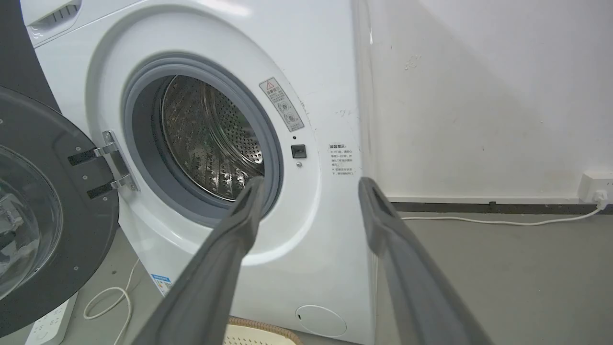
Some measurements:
[request] Could you check which is nearer to the camera, the power strip or the spot at pixel (168,210)?
[reply] the spot at pixel (168,210)
